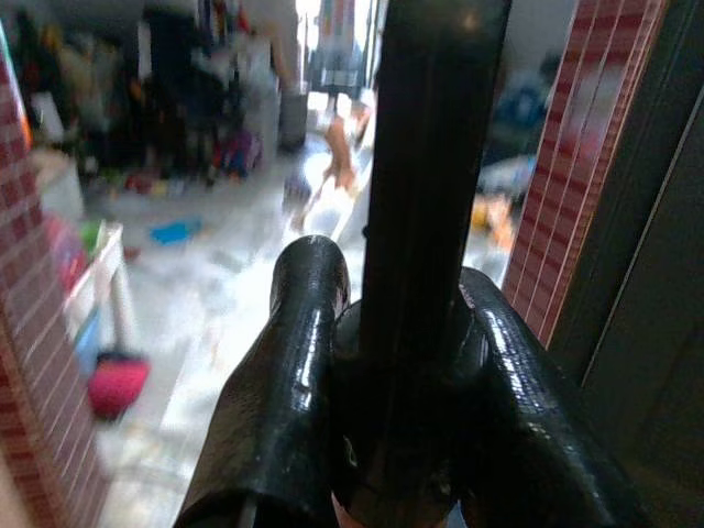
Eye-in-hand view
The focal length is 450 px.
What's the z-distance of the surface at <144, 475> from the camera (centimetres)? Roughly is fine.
Looks like 100 centimetres.
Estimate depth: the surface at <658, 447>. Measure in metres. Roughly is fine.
0.89 metres, roughly.
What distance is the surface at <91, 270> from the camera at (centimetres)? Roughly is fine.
Somewhere near 101 centimetres.
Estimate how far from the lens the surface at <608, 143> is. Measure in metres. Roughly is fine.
Close to 0.70 metres.
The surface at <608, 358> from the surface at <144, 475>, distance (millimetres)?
Somewhere around 1024 millimetres.
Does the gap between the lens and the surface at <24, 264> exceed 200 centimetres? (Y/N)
N
